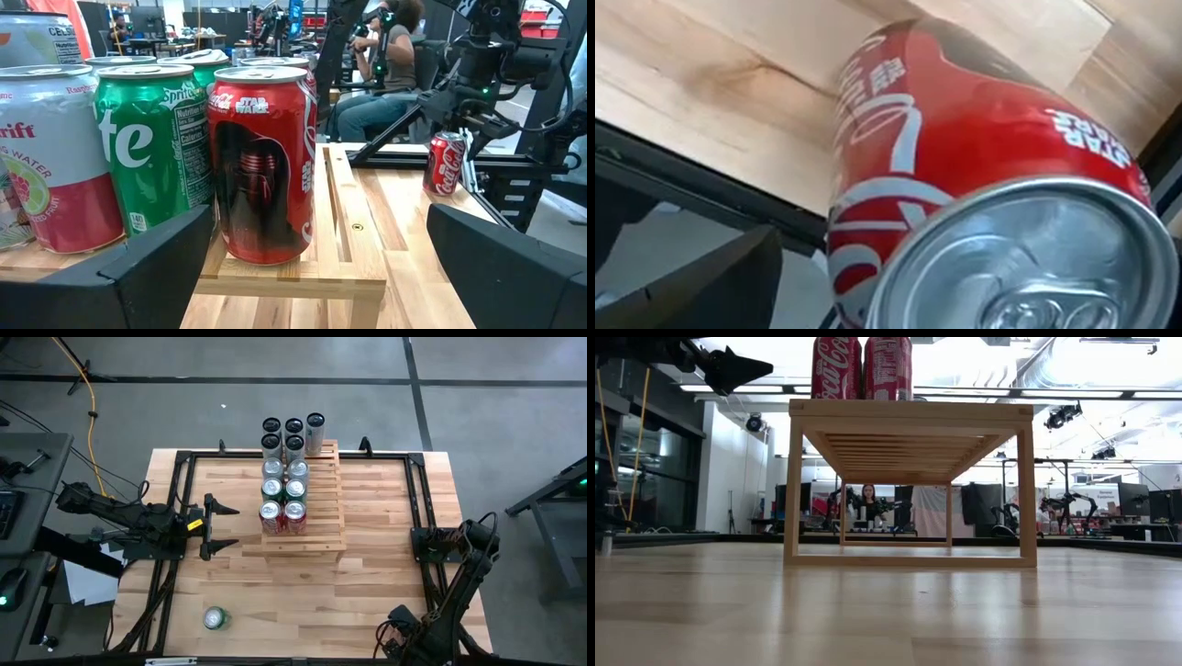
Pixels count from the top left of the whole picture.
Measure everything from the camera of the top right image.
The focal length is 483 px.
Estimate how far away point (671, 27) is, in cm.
16.8
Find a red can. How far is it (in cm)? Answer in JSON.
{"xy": [988, 252], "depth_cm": 7.5}
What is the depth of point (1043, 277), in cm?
7.7
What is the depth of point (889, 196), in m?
0.08
